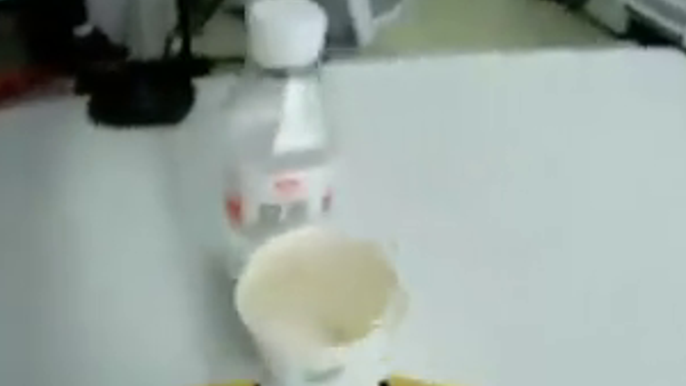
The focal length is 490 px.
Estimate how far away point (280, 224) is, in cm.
23.0
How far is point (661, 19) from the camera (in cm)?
202.9
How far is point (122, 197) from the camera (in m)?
0.34
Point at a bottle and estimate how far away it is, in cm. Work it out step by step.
Position in the image: (277, 133)
Edge pixels: (225, 135), (330, 135)
Size in pixels = 330 - 225 = 105 px
Actual size: about 4.7 cm
Depth = focal length * actual size / size in pixels = 490 * 4.7 / 105 = 21.9 cm
